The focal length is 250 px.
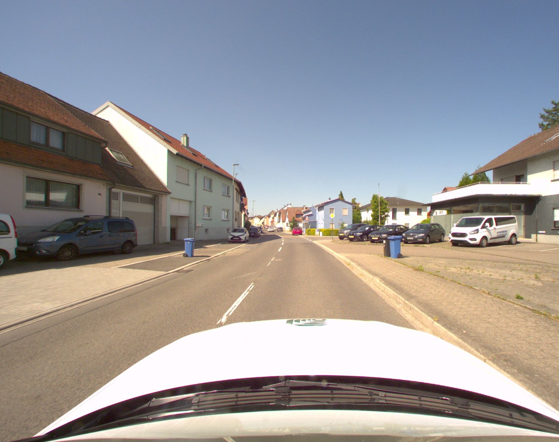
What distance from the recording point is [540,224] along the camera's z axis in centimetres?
1648

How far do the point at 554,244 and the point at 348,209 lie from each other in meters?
31.7

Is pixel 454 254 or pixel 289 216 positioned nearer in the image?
pixel 454 254

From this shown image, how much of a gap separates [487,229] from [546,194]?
7.21 metres

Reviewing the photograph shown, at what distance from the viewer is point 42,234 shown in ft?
34.7

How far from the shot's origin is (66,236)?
421 inches

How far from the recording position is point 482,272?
6189 millimetres

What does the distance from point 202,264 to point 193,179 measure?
47.5 ft

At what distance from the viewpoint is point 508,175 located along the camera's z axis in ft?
68.7

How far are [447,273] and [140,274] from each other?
924 cm

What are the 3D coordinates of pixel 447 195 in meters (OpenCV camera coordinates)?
(16.32, -2.40, 22.51)

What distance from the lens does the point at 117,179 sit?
15.6m

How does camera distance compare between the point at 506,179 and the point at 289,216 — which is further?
the point at 289,216

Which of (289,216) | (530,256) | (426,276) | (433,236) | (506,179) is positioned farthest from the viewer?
(289,216)

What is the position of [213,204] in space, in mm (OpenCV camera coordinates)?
(-6868, -1678, 26834)

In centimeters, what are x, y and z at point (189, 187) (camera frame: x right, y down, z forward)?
(-781, -289, 2270)

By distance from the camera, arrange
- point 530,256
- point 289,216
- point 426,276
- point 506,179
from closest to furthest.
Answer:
point 426,276, point 530,256, point 506,179, point 289,216

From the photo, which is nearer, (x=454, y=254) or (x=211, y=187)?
(x=454, y=254)

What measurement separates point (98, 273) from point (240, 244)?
1418cm

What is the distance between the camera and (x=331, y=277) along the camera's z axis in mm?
7032

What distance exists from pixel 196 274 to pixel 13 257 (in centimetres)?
585

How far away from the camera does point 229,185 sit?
3087cm

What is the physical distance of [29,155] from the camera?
1168cm
